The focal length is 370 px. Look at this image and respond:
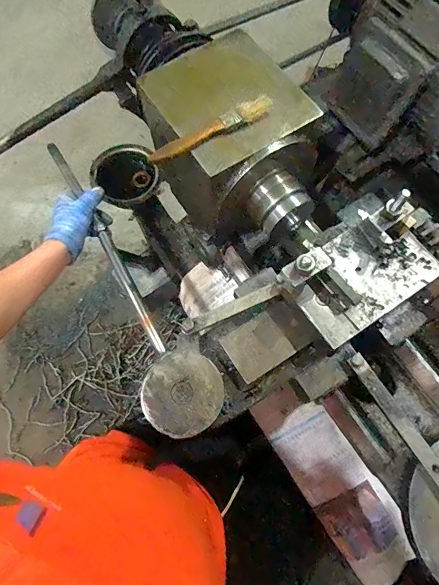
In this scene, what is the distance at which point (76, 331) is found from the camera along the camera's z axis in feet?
4.540

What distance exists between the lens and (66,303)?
4.750 feet

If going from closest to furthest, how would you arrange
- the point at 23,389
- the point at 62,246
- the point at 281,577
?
the point at 62,246
the point at 281,577
the point at 23,389

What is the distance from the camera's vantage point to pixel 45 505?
0.260 m

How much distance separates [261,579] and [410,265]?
2.023 ft

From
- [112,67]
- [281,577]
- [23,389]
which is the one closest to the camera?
[112,67]

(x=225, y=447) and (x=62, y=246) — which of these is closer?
(x=62, y=246)

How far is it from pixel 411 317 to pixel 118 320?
3.585 ft

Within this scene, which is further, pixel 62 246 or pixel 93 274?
pixel 93 274

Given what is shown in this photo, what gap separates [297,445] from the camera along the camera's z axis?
559mm

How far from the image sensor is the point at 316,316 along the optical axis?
1.454 feet

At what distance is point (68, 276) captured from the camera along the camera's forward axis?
146.3 centimetres

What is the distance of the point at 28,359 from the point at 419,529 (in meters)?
1.322

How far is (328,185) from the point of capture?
716 millimetres

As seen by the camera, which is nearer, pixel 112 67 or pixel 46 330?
pixel 112 67

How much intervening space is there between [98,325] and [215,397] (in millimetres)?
1048

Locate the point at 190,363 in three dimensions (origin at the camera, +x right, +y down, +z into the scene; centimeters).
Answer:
(-3.6, 8.9, 45.6)

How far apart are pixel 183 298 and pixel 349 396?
341 mm

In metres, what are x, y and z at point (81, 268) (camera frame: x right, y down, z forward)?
(-0.556, -0.099, 1.476)

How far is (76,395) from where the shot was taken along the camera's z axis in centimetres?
130.9

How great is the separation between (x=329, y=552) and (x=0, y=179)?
859 millimetres

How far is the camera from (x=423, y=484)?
1.369 ft

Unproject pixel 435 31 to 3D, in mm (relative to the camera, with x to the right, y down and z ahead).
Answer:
(295, -358, 502)
